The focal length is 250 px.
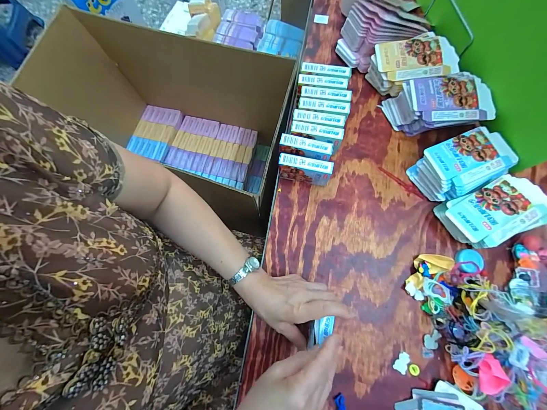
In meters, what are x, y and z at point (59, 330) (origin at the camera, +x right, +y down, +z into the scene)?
(-0.143, 0.084, 0.164)

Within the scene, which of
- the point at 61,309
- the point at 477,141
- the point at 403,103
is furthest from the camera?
the point at 403,103

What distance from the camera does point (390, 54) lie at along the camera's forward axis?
48.5 cm

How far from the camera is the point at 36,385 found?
15.0cm

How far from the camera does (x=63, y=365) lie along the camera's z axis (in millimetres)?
161

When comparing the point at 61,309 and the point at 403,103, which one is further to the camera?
the point at 403,103

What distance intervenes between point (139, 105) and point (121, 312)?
0.95 meters

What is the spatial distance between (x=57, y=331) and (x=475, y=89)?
658 mm

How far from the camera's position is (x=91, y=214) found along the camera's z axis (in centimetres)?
19.9

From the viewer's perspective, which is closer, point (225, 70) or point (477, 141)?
point (477, 141)

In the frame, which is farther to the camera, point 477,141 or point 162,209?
point 477,141

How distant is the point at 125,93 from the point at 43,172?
81.7 cm

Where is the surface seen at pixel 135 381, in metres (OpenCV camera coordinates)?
(-0.115, 0.147, 0.205)

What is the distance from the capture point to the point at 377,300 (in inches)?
16.75

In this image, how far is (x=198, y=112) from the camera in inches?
34.36

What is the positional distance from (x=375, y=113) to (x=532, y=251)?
0.37 meters

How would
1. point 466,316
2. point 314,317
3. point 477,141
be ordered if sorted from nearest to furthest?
point 314,317
point 466,316
point 477,141

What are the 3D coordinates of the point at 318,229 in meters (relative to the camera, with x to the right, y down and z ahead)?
(0.083, 0.045, 0.457)

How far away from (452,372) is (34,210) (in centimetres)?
56.5

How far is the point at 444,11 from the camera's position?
52.7 cm

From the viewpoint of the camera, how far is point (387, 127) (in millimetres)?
509

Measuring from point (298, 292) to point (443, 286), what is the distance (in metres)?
0.26

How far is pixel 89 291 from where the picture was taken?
18.1 cm
